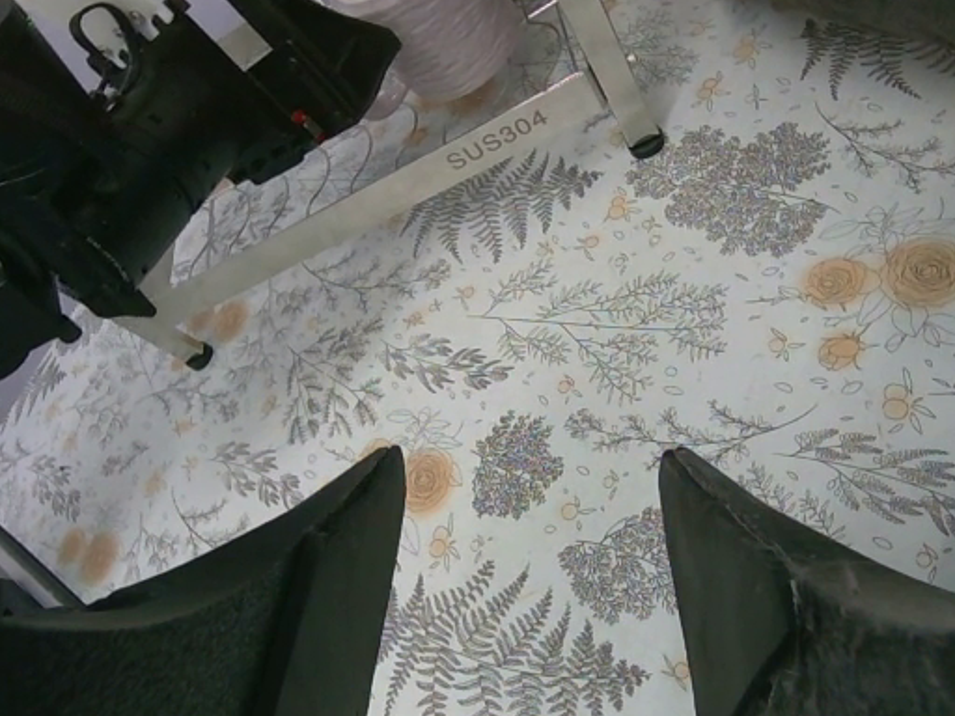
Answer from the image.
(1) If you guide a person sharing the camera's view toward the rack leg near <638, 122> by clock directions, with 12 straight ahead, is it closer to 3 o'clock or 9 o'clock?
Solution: 3 o'clock
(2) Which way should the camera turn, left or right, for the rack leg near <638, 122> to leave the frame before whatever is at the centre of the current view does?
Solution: left
